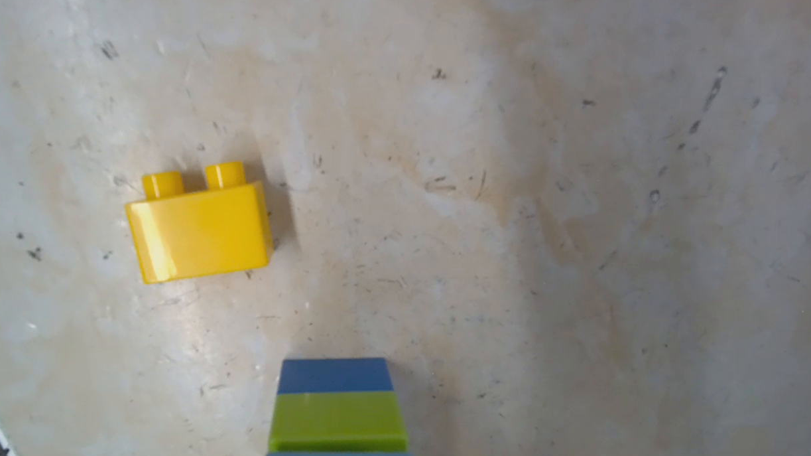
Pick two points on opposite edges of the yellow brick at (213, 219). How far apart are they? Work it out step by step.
Actual size ≈ 3.3 cm
Opposite edges: (132, 232), (266, 211)
Size in pixels = sqrt((266 - 132)^2 + (232 - 211)^2) = 136 px
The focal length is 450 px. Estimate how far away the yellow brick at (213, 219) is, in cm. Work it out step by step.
Depth = focal length * actual size / size in pixels = 450 * 3.3 / 136 = 10.9 cm
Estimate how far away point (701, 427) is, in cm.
14.3
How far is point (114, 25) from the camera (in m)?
0.109
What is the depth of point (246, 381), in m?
0.135
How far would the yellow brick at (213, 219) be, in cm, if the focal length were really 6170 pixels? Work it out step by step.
Depth = focal length * actual size / size in pixels = 6170 * 3.3 / 136 = 149.7 cm
